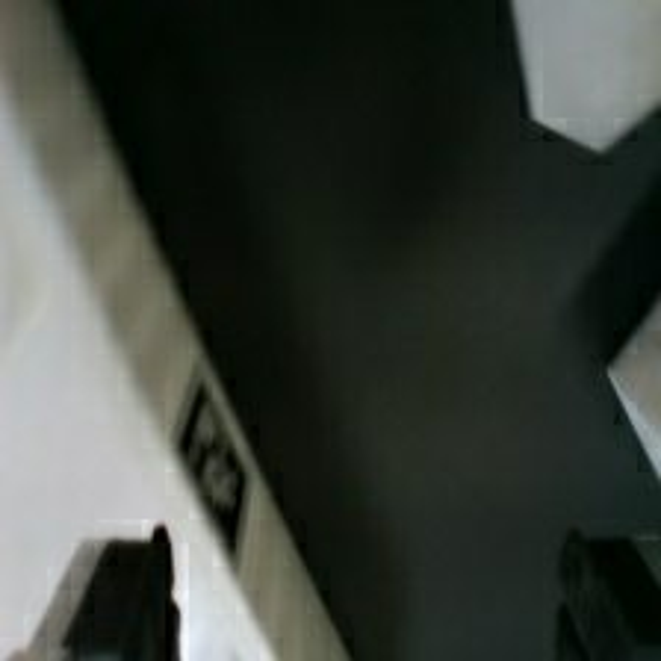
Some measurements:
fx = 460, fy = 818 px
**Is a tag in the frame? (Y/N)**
Y

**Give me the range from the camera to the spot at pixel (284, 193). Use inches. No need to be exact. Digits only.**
5

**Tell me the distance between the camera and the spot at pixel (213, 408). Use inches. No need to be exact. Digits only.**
5

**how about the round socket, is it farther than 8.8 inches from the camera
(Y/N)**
No round socket visible

